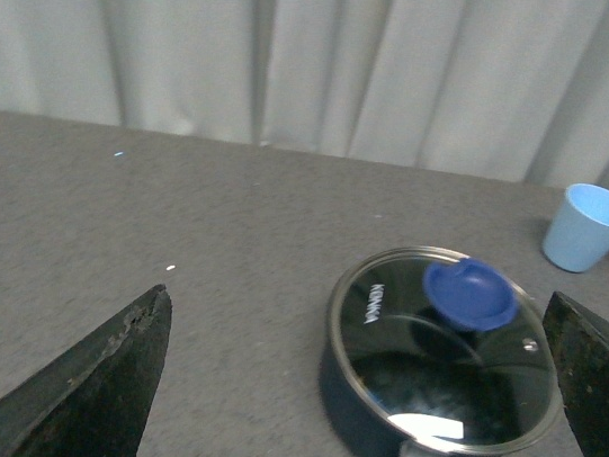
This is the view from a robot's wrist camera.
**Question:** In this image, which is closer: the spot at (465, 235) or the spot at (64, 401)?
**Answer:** the spot at (64, 401)

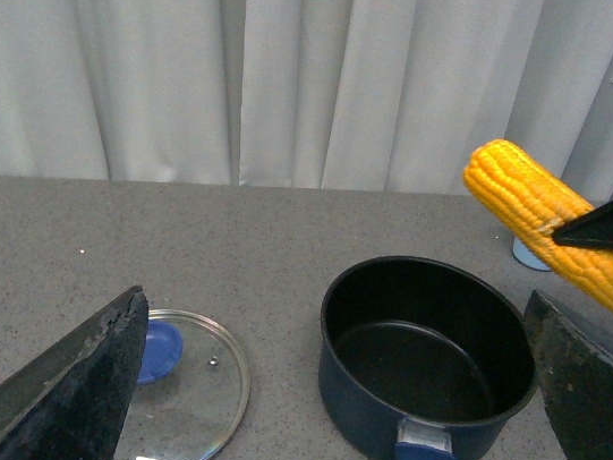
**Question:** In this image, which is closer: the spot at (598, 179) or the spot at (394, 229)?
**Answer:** the spot at (394, 229)

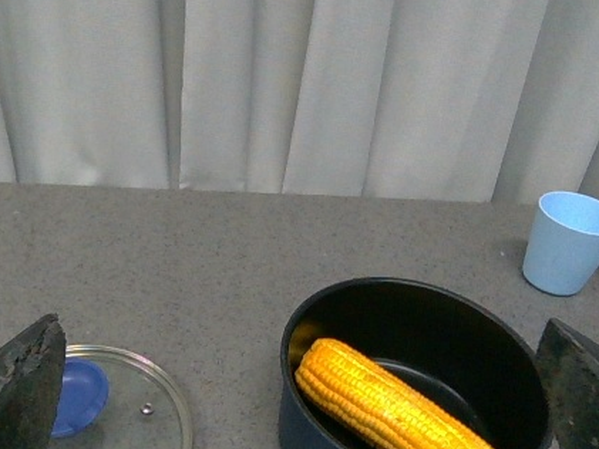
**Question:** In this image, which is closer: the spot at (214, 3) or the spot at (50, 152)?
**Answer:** the spot at (214, 3)

